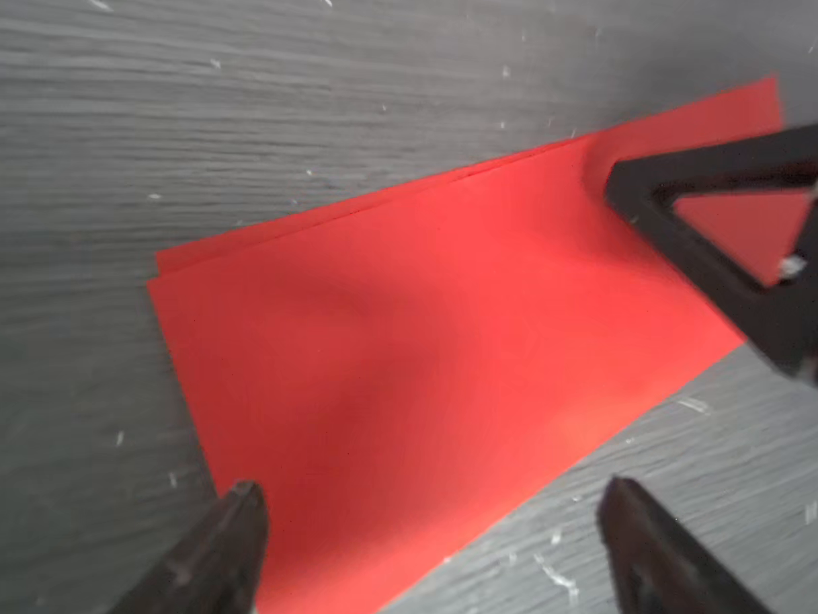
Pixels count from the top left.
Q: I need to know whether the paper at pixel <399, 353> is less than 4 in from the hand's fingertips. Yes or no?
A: Yes
